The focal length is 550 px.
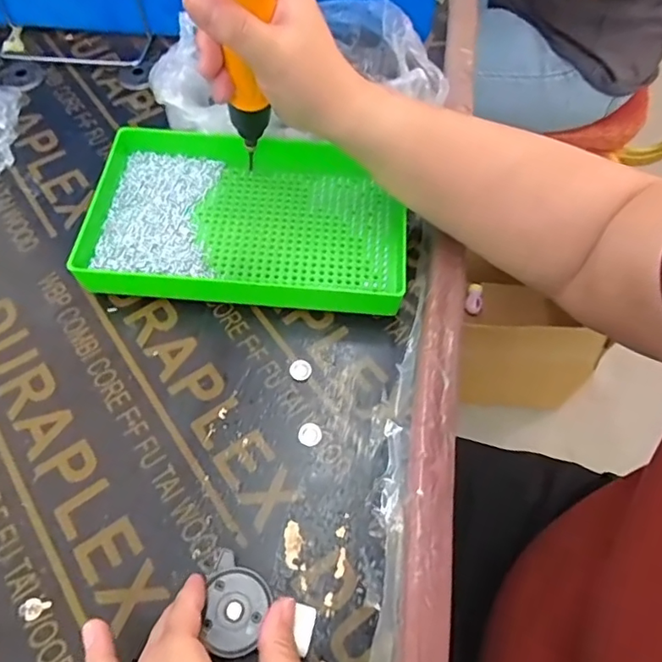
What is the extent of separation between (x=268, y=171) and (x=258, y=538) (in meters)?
0.299

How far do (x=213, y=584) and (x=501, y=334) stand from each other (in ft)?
2.314

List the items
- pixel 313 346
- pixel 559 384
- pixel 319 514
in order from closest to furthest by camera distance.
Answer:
pixel 319 514 → pixel 313 346 → pixel 559 384

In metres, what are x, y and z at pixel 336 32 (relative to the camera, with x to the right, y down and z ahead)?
(0.005, -0.270, 0.494)

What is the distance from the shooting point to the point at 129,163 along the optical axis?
1.536 feet

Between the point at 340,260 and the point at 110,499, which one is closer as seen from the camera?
the point at 110,499

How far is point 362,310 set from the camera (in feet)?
1.335

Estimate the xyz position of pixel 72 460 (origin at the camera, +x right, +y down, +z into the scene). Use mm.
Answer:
(-172, 87, 363)

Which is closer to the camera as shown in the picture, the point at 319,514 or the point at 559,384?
the point at 319,514

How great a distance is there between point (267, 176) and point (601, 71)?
64.7 centimetres

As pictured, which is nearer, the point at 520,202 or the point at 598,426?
the point at 520,202

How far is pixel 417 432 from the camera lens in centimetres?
37.0

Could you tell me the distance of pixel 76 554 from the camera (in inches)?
13.27

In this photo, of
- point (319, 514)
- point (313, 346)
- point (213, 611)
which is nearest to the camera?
point (213, 611)

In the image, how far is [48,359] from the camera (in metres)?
0.398

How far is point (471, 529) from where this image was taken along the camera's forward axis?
0.494 metres

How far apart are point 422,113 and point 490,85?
0.593 meters

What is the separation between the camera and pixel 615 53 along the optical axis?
85.1cm

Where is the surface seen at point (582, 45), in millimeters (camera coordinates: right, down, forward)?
(392, -445, 849)

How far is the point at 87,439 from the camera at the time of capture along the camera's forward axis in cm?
37.1

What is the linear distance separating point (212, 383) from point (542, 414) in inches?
34.77

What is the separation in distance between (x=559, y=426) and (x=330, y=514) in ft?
2.866

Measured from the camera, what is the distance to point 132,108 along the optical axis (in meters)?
0.529
